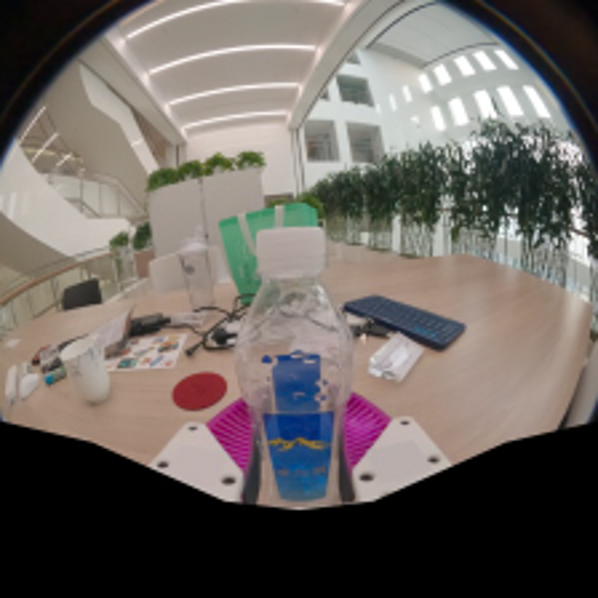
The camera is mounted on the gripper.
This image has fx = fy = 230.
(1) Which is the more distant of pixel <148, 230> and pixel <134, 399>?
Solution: Pixel <148, 230>.
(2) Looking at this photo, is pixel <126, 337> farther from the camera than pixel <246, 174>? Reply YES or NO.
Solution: NO
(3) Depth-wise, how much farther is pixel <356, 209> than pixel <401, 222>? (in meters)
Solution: The gap is 0.94 m.
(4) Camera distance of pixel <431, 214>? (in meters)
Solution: 2.38 m or so.
